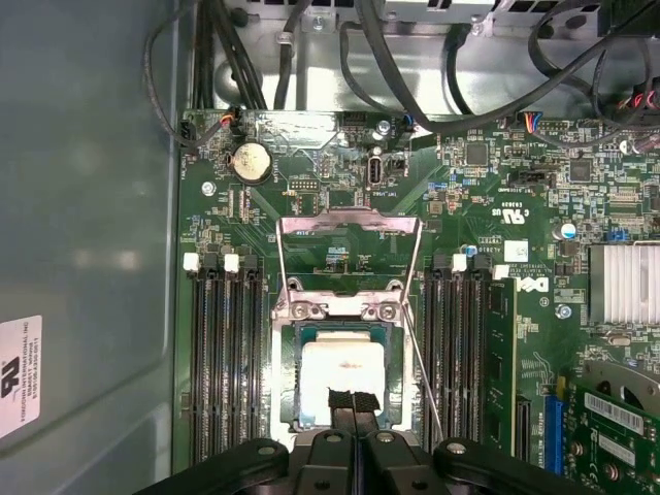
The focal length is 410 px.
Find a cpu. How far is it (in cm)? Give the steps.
Position in the image: (345, 372)
Edge pixels: (299, 378), (385, 378)
Size in pixels = 385 − 299 = 86 px
True size ≈ 4.5 cm
Distance from the camera = focal length × true size / size in pixels = 410 × 4.5 / 86 = 21.5 cm
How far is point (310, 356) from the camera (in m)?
0.213
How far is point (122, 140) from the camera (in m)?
0.164
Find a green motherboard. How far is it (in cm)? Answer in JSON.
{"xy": [474, 197], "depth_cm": 22.4}
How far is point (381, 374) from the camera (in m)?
0.214
